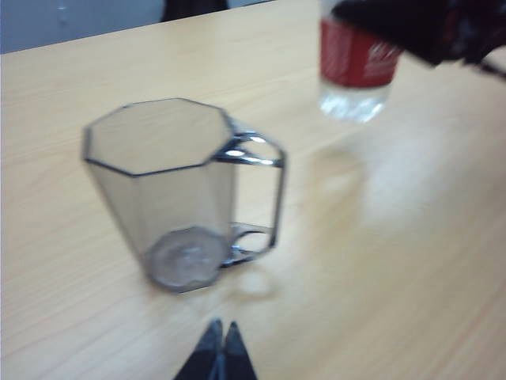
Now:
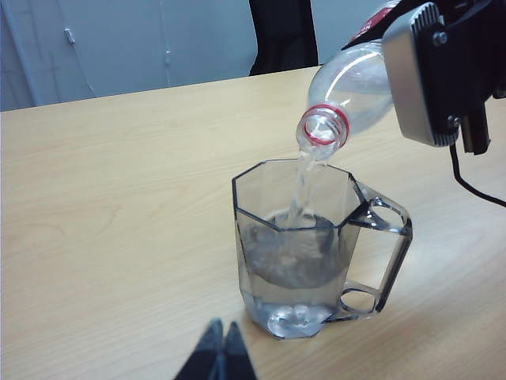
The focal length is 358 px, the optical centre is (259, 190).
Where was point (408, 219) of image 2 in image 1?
[284, 151]
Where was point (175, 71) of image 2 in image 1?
[76, 30]
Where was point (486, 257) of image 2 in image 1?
[381, 183]
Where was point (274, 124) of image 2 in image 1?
[176, 74]
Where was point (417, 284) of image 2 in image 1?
[317, 217]
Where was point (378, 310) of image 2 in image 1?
[271, 246]
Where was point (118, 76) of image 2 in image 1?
[9, 41]
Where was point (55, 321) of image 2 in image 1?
out of view
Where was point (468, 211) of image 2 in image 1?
[366, 142]
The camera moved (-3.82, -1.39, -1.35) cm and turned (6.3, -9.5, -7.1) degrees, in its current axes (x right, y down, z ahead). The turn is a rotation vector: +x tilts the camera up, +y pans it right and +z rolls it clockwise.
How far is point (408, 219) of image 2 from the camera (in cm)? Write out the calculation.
In image 1: (284, 151)
Lens distortion: small
With the camera's turn undone = (284, 151) rotated by (-6.3, 9.5, 7.1) degrees = (347, 197)
Disparity in x = 347 - 408 = -61 px
Pixels from centre = 347 - 259 = 88 px
Depth = (focal length * move right - pixels from centre * move ahead) / disparity = (358 * (-3.82) - 88 * (-1.35)) / (-61) = (-1367.56 - (-118.8)) / (-61) = -1248.76 / (-61) = 20.5 cm
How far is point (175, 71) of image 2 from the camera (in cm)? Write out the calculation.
In image 1: (76, 30)
Lens distortion: small
With the camera's turn undone = (76, 30) rotated by (-6.3, 9.5, 7.1) degrees = (168, 68)
Disparity in x = 168 - 175 = -7 px, too small to triangulate
Depth: about 188.2 cm
